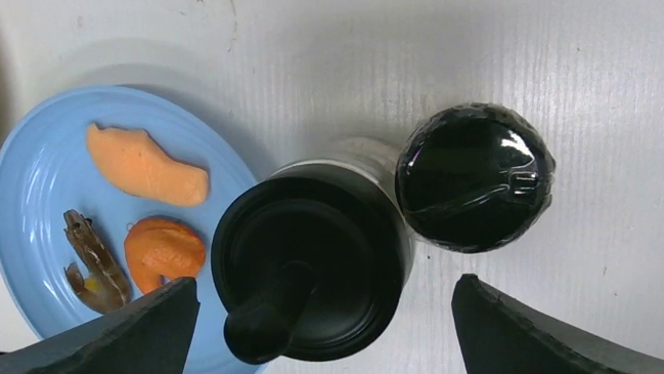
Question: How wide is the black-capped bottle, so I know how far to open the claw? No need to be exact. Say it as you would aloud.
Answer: Four centimetres

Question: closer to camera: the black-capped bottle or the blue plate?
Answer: The black-capped bottle

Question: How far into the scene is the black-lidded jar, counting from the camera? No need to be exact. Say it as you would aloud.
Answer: Thirteen centimetres

